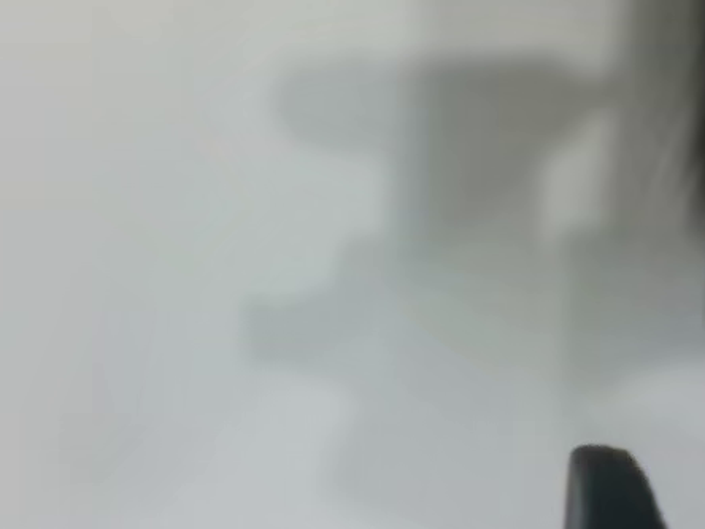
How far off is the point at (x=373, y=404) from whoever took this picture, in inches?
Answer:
Maybe 13.5 in.
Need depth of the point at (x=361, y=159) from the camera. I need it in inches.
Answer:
About 12.8 in from the camera.
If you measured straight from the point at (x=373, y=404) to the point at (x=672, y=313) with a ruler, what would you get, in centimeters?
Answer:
approx 10.8 cm
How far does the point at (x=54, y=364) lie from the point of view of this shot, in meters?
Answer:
About 0.347 m.
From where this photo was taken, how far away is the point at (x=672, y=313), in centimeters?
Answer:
About 32.9 cm from the camera.
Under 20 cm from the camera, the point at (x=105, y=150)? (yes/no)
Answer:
no
